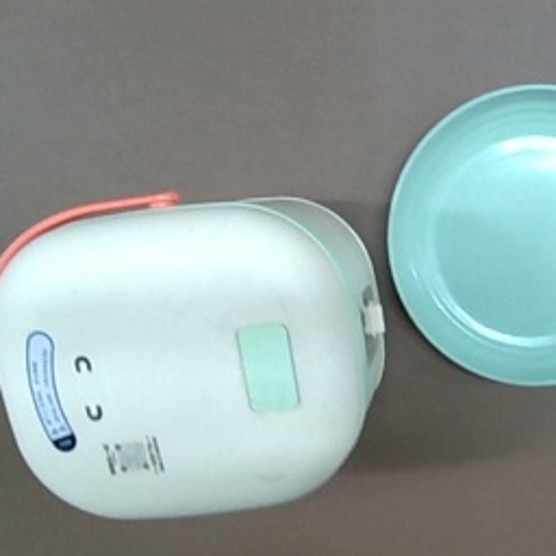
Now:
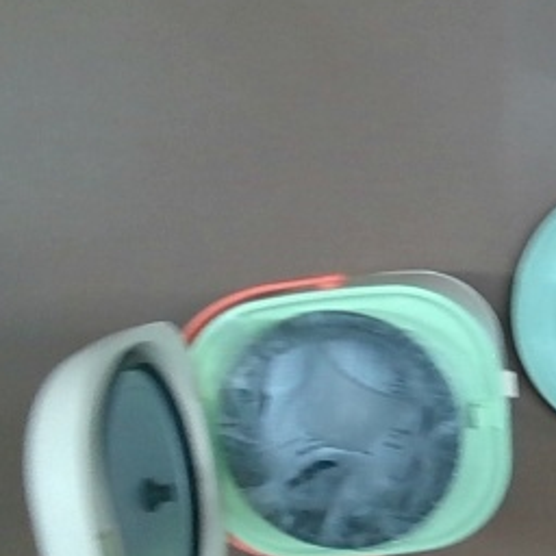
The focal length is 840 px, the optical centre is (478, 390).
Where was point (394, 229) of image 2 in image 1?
[257, 153]
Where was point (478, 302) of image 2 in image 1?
[347, 232]
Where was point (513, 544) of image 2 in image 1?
[400, 495]
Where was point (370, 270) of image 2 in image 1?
[233, 199]
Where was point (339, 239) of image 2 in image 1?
[198, 165]
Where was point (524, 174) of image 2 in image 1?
[397, 92]
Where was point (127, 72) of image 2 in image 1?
out of view
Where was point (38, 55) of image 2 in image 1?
out of view
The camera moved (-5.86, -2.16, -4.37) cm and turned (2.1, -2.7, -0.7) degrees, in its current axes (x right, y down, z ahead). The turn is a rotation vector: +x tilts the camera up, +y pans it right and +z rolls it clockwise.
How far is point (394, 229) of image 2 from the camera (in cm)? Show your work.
Match in image 1: (257, 153)
Lens distortion: small
Without the rotation = (257, 153) rotated by (-2.1, 2.7, 0.7) degrees = (303, 186)
Disparity in x = 303 − 394 = -91 px
Pixels from centre = 303 − 478 = -175 px
Depth = (focal length × move right − pixels from centre × move ahead) / disparity = (840 × (-5.86) − (-175) × (-4.37)) / (-91) = (-4922.4 − 764.75) / (-91) = -5687.15 / (-91) = 62.5 cm
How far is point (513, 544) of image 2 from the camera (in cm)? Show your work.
Match in image 1: (400, 495)
Lens distortion: small
Without the rotation = (400, 495) rotated by (-2.1, 2.7, 0.7) degrees = (438, 525)
Disparity in x = 438 − 513 = -75 px
Pixels from centre = 438 − 478 = -40 px
Depth = (focal length × move right − pixels from centre × move ahead) / disparity = (840 × (-5.86) − (-40) × (-4.37)) / (-75) = (-4922.4 − 174.8) / (-75) = -5097.2 / (-75) = 68.0 cm
